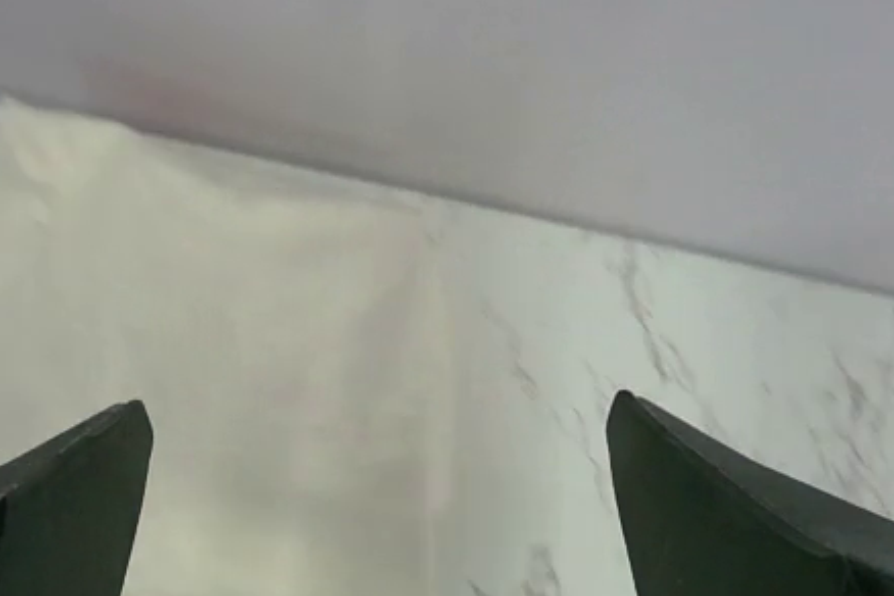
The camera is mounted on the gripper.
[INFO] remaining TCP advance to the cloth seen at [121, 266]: 186mm.
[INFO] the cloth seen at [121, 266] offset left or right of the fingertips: Left by 125mm.
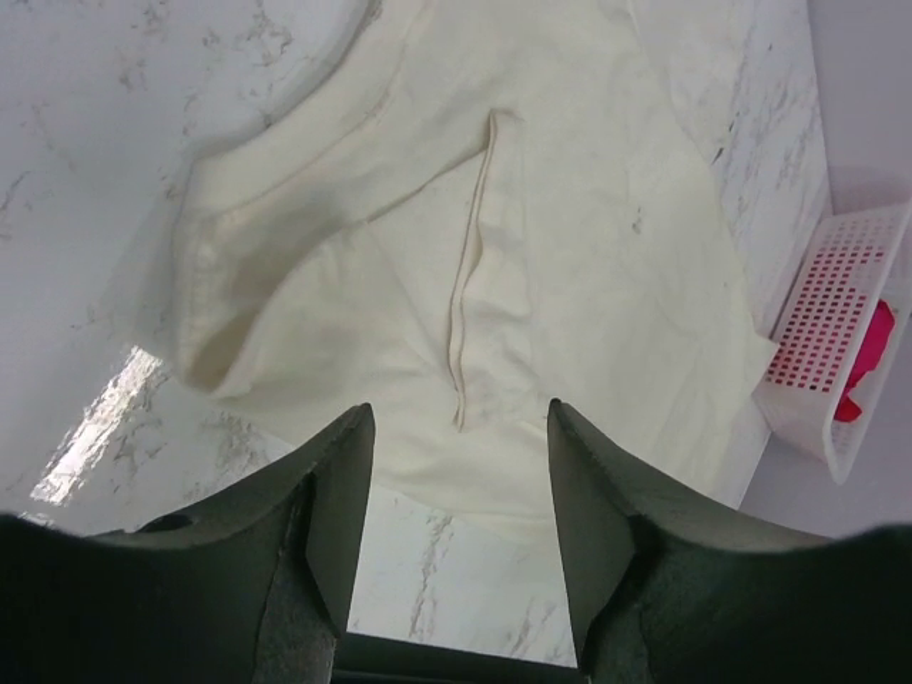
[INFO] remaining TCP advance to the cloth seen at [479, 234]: 176mm.
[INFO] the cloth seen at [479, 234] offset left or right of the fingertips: Right by 11mm.
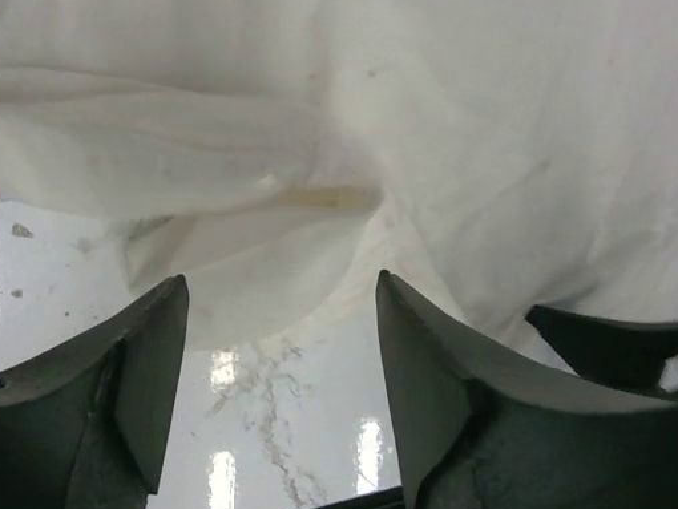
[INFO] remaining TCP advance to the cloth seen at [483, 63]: 221mm.
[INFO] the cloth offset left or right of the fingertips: Right by 134mm.
